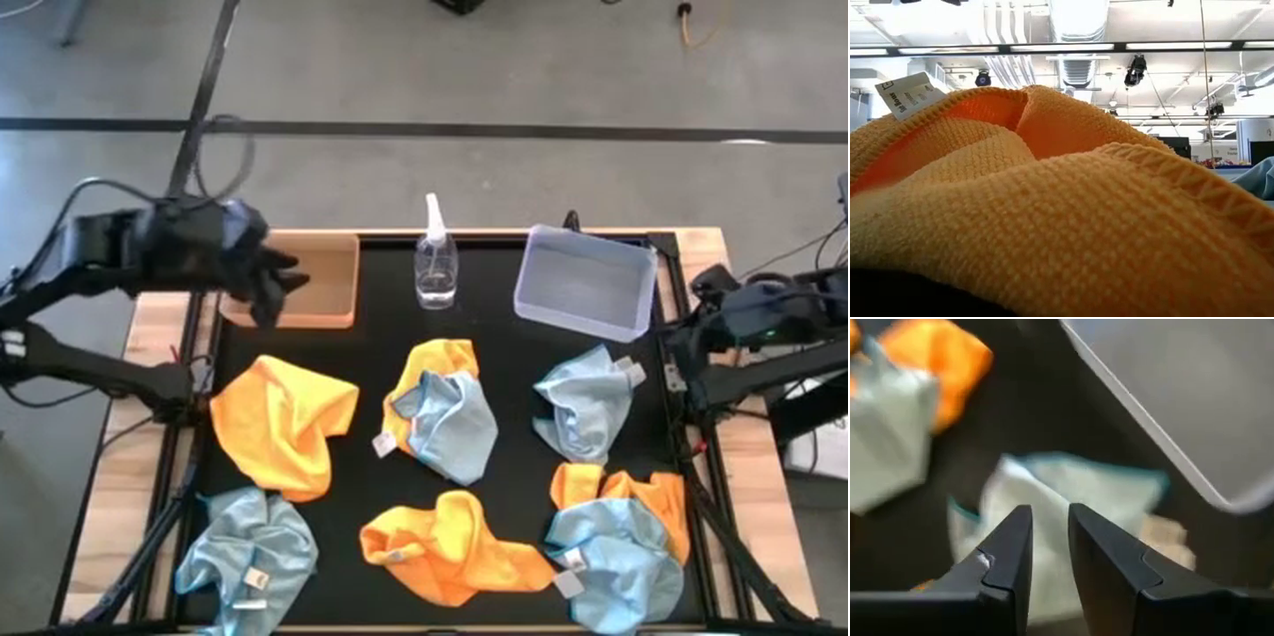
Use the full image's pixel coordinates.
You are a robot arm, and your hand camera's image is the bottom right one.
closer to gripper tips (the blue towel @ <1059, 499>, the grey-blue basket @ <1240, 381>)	The blue towel.
